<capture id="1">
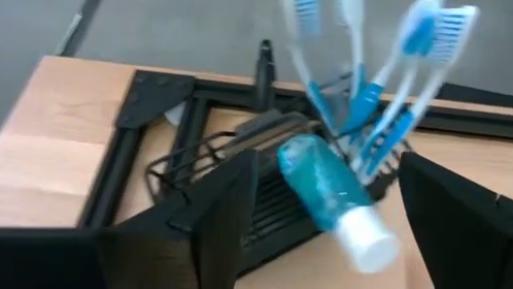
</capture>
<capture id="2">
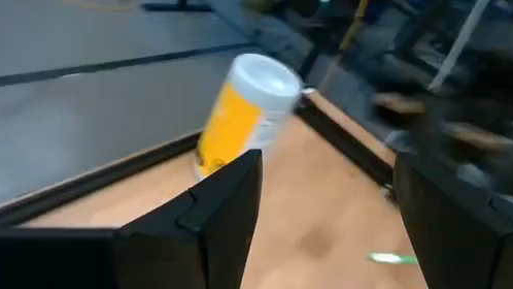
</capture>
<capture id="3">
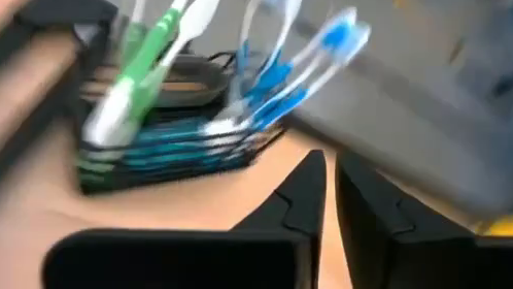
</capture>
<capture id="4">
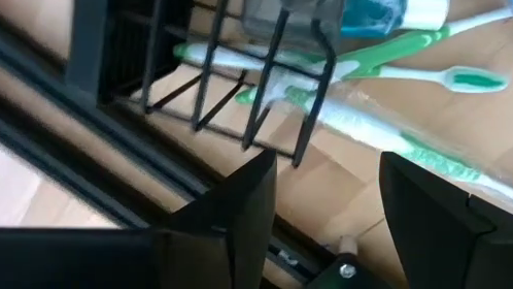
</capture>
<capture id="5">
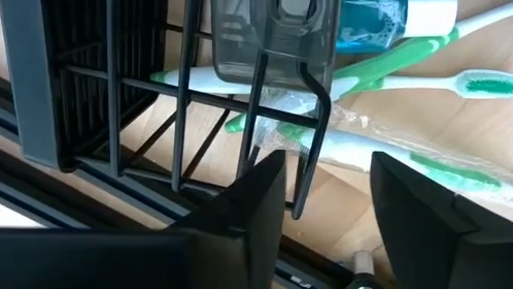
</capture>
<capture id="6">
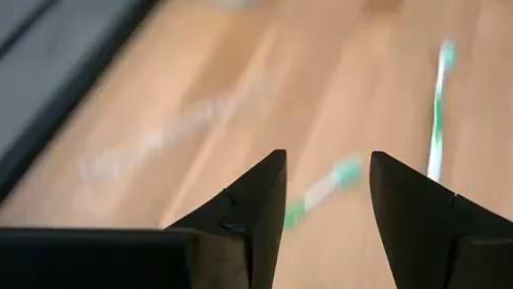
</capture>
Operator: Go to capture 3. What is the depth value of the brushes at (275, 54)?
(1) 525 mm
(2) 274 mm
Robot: 2
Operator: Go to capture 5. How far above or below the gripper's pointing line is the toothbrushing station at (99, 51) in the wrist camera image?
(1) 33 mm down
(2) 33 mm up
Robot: 2
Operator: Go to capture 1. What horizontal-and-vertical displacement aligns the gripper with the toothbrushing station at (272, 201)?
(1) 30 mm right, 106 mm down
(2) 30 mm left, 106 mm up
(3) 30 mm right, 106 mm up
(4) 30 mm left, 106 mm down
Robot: 4
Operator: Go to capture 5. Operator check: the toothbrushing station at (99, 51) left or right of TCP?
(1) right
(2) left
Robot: 2
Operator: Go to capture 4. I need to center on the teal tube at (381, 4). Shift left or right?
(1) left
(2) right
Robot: 2
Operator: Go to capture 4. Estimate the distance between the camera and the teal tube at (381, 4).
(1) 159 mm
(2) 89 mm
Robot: 1
